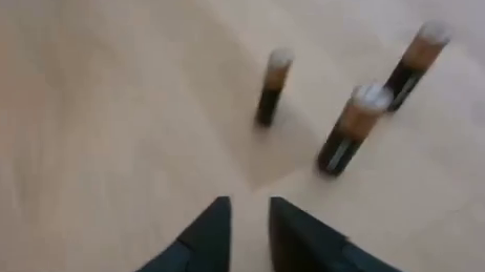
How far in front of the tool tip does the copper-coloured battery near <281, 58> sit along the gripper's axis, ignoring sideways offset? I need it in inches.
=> About 2 in along the axis.
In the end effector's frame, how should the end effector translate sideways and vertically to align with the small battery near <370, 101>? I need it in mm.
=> The in-plane displacement from the gripper axis to the small battery near <370, 101> amounts to 43 mm right and 29 mm up.
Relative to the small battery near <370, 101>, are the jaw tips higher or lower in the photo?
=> In the photo, the jaw tips appear lower than the small battery near <370, 101>.
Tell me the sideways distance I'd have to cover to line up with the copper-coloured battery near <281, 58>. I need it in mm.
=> It's 15 mm right.
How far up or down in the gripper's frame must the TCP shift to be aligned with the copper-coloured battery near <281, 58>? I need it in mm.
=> The gripper's vertical error to the copper-coloured battery near <281, 58>, expressed in its own frame, is 42 mm up.
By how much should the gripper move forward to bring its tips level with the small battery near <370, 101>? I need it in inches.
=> About 1 in along the axis.
